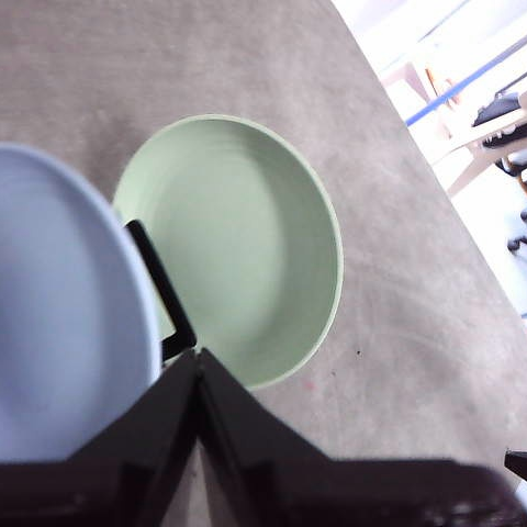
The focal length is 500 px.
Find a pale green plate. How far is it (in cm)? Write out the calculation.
Location: (243, 247)
Endpoints: (173, 123), (313, 353)
Apparent size = sqrt((313 - 173)**2 + (353 - 123)**2) = 269 px
Real size ~ 18.8 cm
Depth = focal length * real size / apparent size = 500 * 18.8 / 269 = 34.9 cm
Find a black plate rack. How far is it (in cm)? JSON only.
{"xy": [164, 284], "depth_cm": 38.1}
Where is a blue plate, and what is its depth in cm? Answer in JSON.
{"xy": [24, 298], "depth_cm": 30.1}
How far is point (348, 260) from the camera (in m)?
0.624
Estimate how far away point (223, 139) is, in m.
0.359
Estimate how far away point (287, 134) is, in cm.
66.2
